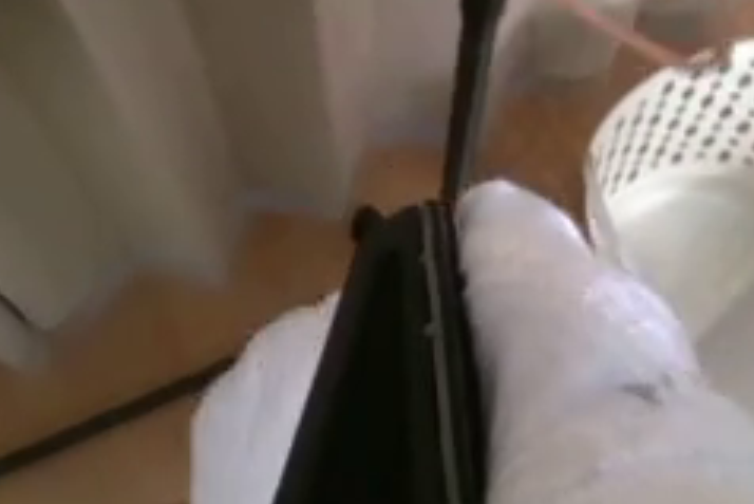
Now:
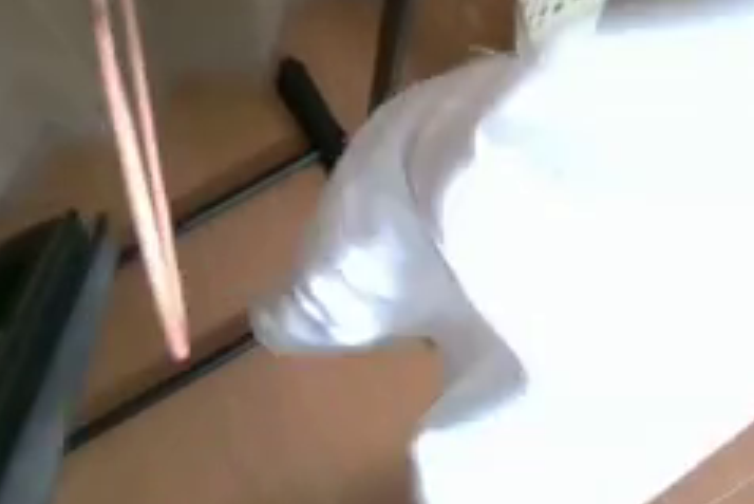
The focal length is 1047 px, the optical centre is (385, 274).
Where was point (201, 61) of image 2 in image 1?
[280, 201]
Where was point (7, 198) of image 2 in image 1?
[82, 312]
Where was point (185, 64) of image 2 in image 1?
[265, 204]
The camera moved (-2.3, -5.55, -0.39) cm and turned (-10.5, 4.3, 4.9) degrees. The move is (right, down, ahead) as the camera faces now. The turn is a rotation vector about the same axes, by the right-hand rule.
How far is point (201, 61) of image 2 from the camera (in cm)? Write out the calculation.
Same point in image 1: (280, 201)
Lens distortion: small
Without the rotation = (280, 201) rotated by (10.5, -4.3, -4.9) degrees = (181, 15)
Parallax in y = 15 − 61 = -46 px
Pixels from centre = 15 − 274 = -259 px
Depth = (focal length × move down − pixels from centre × move ahead) / parallax = (1047 × (-5.55) − (-259) × (-0.39)) / (-46) = (-5810.85 − 101.01) / (-46) = -5911.86 / (-46) = 128.5 cm
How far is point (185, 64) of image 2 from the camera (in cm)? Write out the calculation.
Same point in image 1: (265, 204)
Lens distortion: small
Without the rotation = (265, 204) rotated by (10.5, -4.3, -4.9) degrees = (165, 19)
Parallax in y = 19 − 64 = -45 px
Pixels from centre = 19 − 274 = -255 px
Depth = (focal length × move down − pixels from centre × move ahead) / parallax = (1047 × (-5.55) − (-255) × (-0.39)) / (-45) = (-5810.85 − 99.45) / (-45) = -5910.3 / (-45) = 131.3 cm
